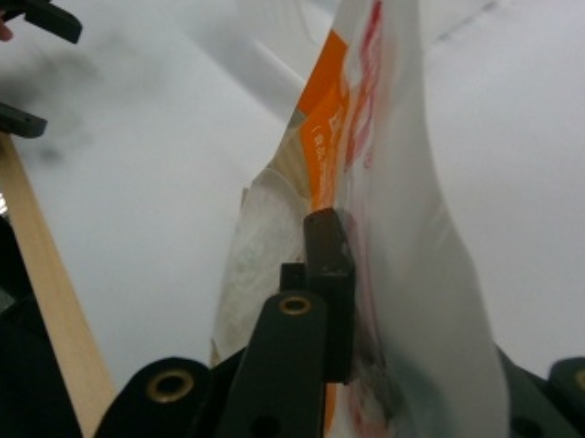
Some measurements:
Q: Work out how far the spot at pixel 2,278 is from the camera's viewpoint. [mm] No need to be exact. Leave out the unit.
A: 497
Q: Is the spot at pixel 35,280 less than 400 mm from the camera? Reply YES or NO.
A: YES
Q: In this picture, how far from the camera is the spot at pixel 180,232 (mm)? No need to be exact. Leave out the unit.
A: 255
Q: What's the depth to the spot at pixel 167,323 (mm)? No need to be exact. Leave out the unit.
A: 227
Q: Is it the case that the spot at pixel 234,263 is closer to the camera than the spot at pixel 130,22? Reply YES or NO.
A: YES
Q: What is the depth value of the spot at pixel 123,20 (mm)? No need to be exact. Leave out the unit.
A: 386
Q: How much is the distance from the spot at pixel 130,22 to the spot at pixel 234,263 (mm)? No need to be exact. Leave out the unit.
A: 286
